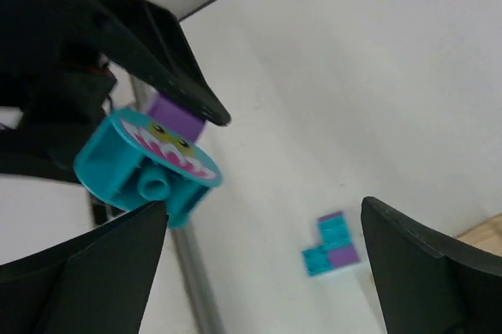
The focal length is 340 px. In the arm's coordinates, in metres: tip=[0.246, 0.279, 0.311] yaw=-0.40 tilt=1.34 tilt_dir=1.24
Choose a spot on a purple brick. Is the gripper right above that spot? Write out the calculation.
Purple brick: at (344, 256)
Where the gripper would land: (344, 281)
Offset right in the image: about 0.007 m
Offset up in the image: about 0.022 m
Image right, in the arm's axes = (cos(yaw), sin(yaw)) = (cos(-0.40), sin(-0.40)) = (0.921, -0.389)
Image up, in the arm's axes = (-sin(yaw), cos(yaw)) = (0.389, 0.921)
Move = offset right * image right + offset up * image up = 0.007 * (0.921, -0.389) + 0.022 * (0.389, 0.921) = (0.015, 0.018) m
Goal = tip + move = (0.246, 0.279) + (0.015, 0.018) = (0.261, 0.297) m
Length of the move = sqrt(0.015^2 + 0.018^2) = 0.023 m
Lined up (within 0.02 m)? 0.023 >= 0.02, so no
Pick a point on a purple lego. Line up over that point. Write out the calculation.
Purple lego: at (164, 110)
Where the gripper would land: (344, 281)
Offset right in the image: about -0.054 m
Offset up in the image: about 0.056 m
Image right, in the arm's axes = (cos(yaw), sin(yaw)) = (cos(-0.40), sin(-0.40)) = (0.921, -0.389)
Image up, in the arm's axes = (-sin(yaw), cos(yaw)) = (0.389, 0.921)
Move = offset right * image right + offset up * image up = -0.054 * (0.921, -0.389) + 0.056 * (0.389, 0.921) = (-0.028, 0.073) m
Goal = tip + move = (0.246, 0.279) + (-0.028, 0.073) = (0.218, 0.352) m
Length of the move = sqrt((-0.028)^2 + 0.073^2) = 0.078 m
Already lined up (within 0.02 m)? 0.078 >= 0.02, so no
